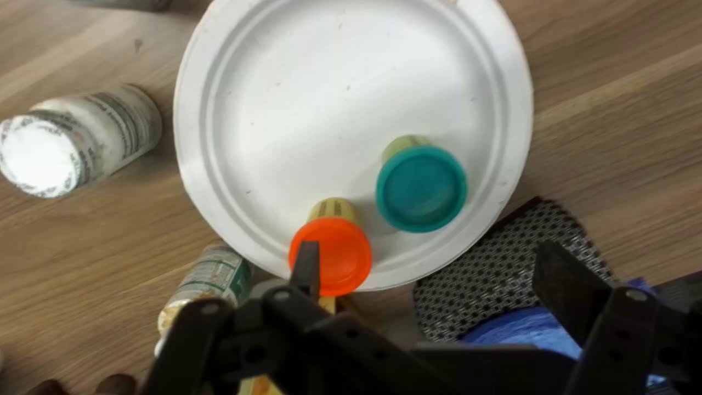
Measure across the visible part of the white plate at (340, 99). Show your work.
Actual size: about 21.9 cm
Edge pixels: (175, 145), (529, 145)
Size in pixels = 529 - 175 = 354 px
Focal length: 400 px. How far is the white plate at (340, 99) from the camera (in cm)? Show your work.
Depth = focal length * actual size / size in pixels = 400 * 21.9 / 354 = 24.7 cm
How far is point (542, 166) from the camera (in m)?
0.275
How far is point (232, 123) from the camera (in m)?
0.256
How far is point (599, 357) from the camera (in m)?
0.083
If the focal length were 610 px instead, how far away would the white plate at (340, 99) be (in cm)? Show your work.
Depth = focal length * actual size / size in pixels = 610 * 21.9 / 354 = 37.7 cm
